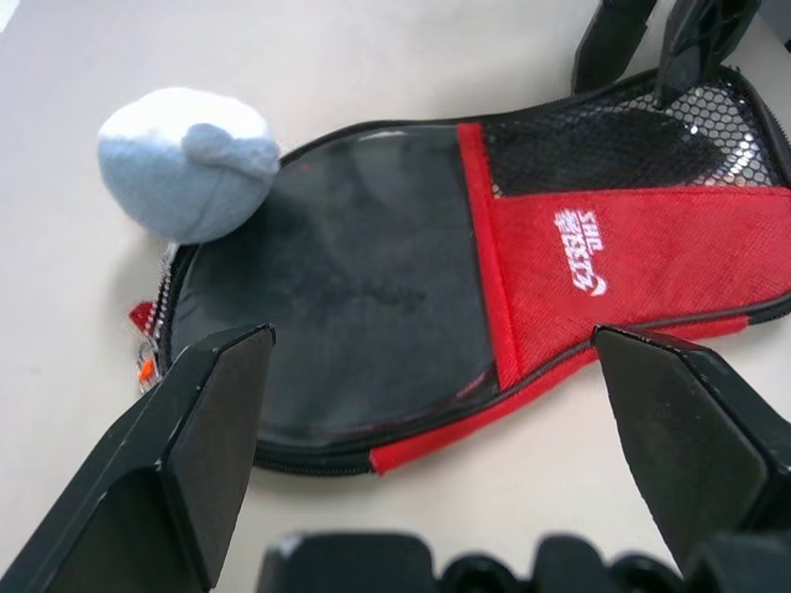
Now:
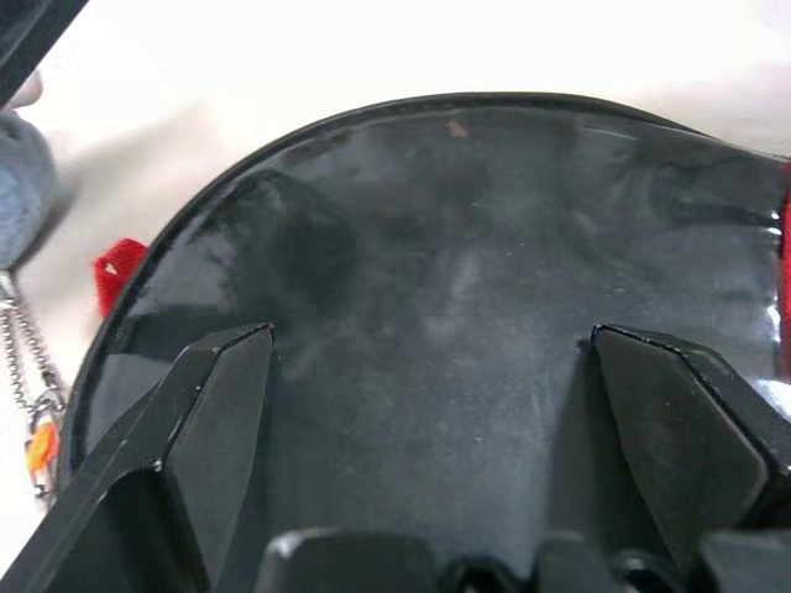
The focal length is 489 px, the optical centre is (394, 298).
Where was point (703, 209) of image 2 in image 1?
[581, 121]
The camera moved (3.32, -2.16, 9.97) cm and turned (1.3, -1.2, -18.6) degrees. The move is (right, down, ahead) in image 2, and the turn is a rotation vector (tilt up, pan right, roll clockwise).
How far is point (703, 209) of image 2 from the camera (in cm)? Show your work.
Match in image 1: (581, 121)
Lens distortion: small
Corrected for the turn = (581, 121) rotated by (-1.3, 1.2, 18.6) degrees = (637, 202)
Parallax in x = 637 − 703 = -66 px
Pixels from centre = 637 − 394 = 243 px
Depth = (focal length × move right − pixels from centre × move ahead) ÷ parallax = (489 × 3.32 − 243 × 9.97) ÷ (-66) = (1623.48 − 2422.71) ÷ (-66) = -799.23 ÷ (-66) = 12.1 cm
